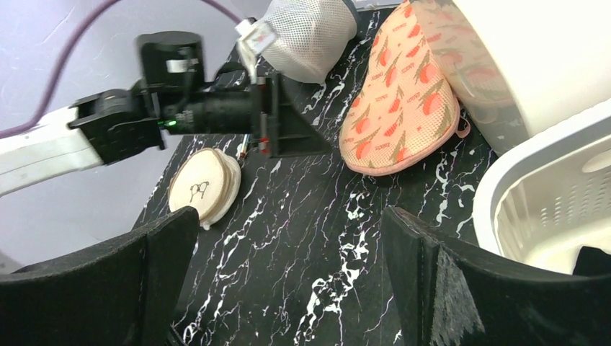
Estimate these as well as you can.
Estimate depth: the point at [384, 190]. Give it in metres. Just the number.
0.433
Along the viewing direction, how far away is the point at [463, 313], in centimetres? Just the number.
7.6
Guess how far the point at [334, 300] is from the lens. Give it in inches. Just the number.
16.2
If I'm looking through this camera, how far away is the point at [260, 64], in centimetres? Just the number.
75.5
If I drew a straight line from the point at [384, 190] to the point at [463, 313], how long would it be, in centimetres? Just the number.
36.4
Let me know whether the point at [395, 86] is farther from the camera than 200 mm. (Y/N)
Y.
